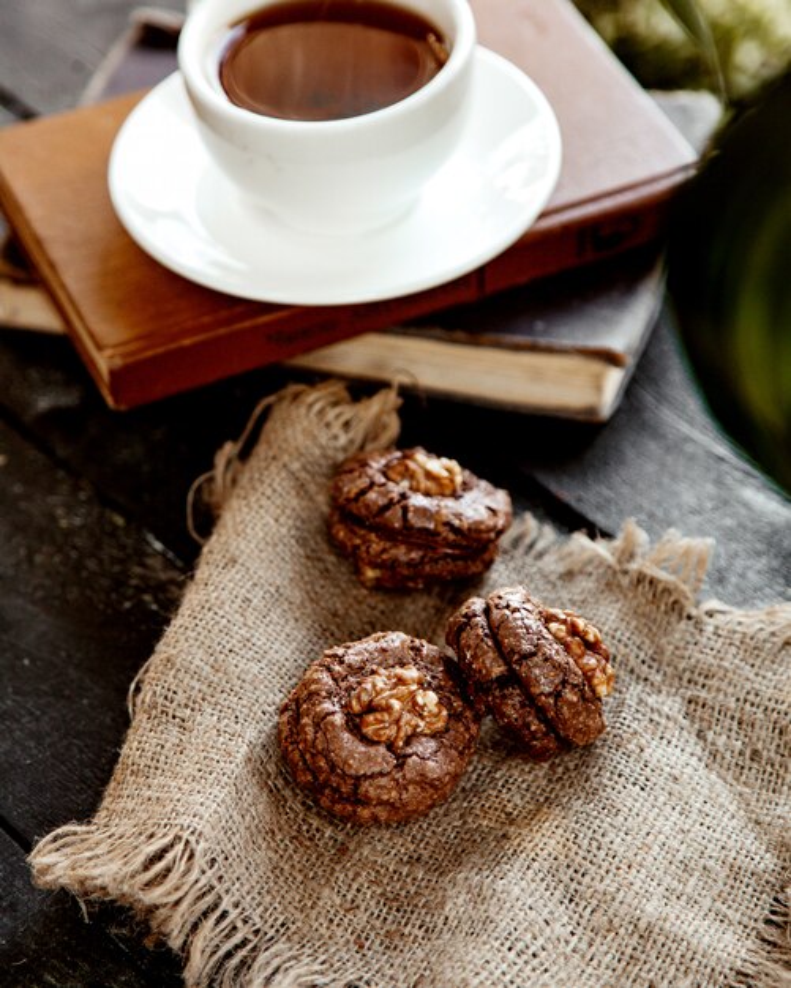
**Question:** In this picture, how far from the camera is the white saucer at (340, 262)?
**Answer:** 58.8 centimeters

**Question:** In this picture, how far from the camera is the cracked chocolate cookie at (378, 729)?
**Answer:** 50.5 centimeters

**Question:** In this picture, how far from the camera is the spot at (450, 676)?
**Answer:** 52.4 centimeters

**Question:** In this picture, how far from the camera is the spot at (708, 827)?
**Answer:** 51.6 centimeters

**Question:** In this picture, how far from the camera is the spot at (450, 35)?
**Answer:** 57.6 centimeters

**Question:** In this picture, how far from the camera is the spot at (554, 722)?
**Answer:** 51.5 centimeters

